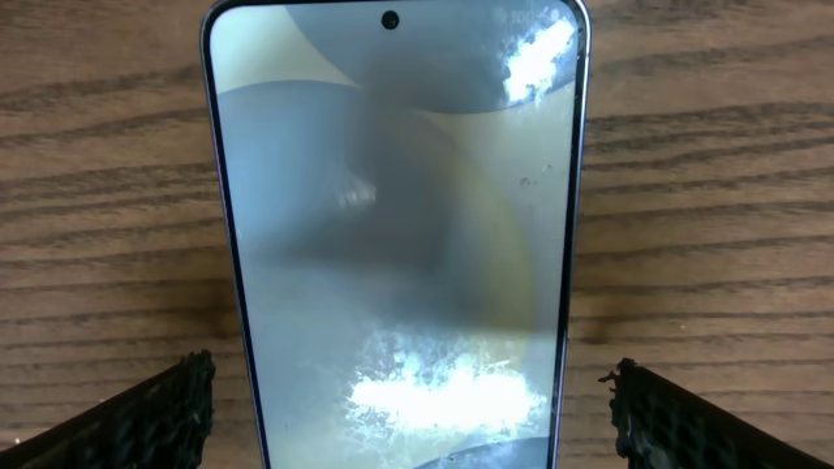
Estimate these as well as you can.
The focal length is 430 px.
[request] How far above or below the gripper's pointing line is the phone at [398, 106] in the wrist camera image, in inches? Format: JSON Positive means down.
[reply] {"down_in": -2.3}
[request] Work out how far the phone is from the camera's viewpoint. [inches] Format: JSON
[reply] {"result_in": 3.5}
